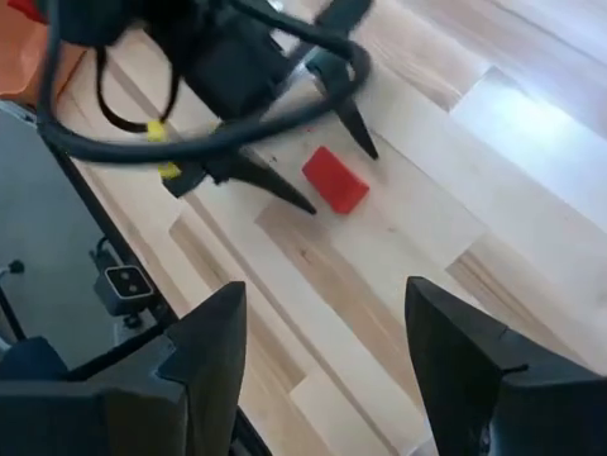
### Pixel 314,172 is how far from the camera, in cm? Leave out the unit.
36.8

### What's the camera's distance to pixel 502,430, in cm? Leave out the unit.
6.6

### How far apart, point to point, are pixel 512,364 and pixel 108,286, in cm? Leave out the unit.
42.5

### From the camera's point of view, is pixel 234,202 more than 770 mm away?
No.

